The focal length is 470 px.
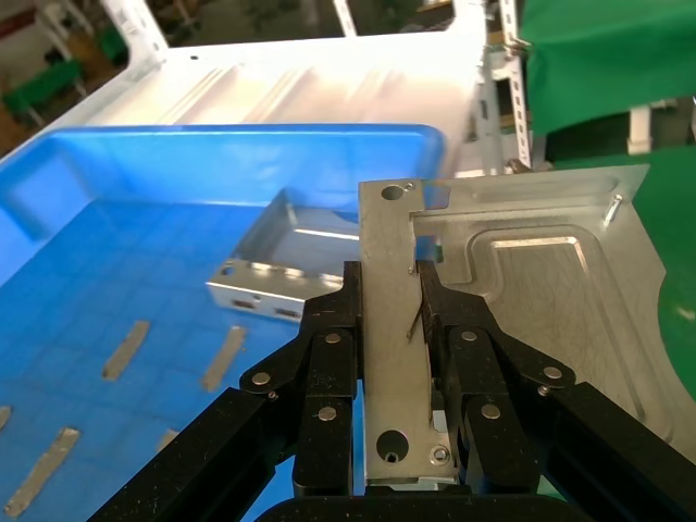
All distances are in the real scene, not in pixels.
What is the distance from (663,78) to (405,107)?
1322 mm

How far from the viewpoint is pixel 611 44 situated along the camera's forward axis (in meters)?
1.385

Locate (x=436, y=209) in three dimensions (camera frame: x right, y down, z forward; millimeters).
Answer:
(39, -23, 207)

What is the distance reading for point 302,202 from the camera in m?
0.413

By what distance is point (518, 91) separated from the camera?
5.418 feet

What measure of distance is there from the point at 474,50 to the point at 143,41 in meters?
0.526

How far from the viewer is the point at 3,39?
3179 millimetres

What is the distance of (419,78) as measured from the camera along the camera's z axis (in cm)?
56.1

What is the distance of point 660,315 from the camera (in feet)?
1.799

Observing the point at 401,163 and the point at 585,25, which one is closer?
the point at 401,163

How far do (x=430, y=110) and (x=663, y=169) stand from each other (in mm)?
459

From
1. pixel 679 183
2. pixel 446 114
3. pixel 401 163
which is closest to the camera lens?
pixel 401 163

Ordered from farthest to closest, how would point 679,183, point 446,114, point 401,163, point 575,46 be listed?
point 575,46, point 679,183, point 446,114, point 401,163

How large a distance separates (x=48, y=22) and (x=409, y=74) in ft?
11.982

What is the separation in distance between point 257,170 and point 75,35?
144.09 inches

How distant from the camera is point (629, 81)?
1.446m

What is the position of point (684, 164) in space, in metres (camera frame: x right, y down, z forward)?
(0.519, -0.148, 0.715)

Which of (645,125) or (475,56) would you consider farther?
(645,125)

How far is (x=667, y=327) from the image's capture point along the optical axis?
0.534 m

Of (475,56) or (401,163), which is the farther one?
(475,56)

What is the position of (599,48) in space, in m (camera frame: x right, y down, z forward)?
(0.755, -0.638, 1.401)

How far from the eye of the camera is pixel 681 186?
2.243 ft

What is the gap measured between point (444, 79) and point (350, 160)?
24.6cm
